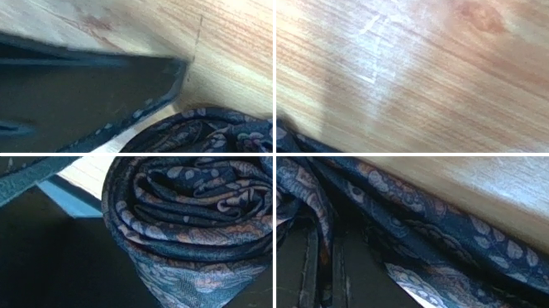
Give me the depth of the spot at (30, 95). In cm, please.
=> Roughly 13.3 cm.
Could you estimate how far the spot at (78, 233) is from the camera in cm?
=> Maybe 22.3 cm.
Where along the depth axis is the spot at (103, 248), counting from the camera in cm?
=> About 21.5 cm from the camera.
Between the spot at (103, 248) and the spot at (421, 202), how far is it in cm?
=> I'd say 14.1 cm.
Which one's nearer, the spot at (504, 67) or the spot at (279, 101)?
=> The spot at (504, 67) is nearer.
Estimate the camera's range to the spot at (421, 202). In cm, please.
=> It's 12.0 cm away.
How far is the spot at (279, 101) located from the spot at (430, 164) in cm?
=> I'd say 3.9 cm.
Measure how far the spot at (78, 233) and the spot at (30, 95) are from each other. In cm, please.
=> They're about 10.2 cm apart.
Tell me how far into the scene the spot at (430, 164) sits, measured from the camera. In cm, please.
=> That's 11.1 cm.
